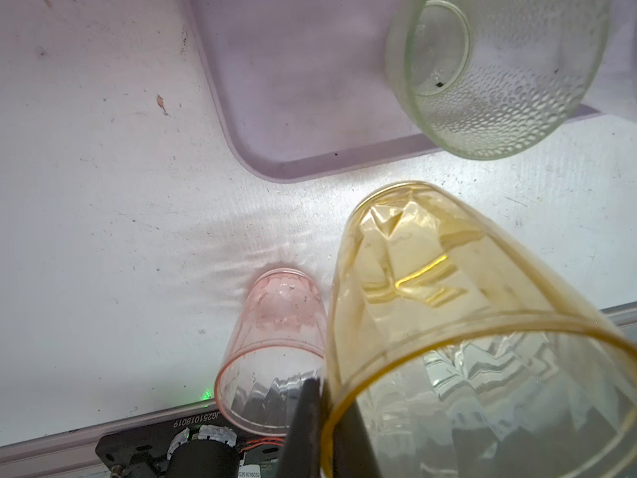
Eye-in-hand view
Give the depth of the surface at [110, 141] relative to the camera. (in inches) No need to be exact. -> Roughly 8 inches.
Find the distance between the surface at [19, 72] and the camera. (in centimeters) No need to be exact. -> Maybe 18 centimeters.
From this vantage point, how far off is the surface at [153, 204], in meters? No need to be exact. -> About 0.22 meters from the camera.
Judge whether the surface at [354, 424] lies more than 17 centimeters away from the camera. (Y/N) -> N.
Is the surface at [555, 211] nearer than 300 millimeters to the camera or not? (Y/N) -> Y.
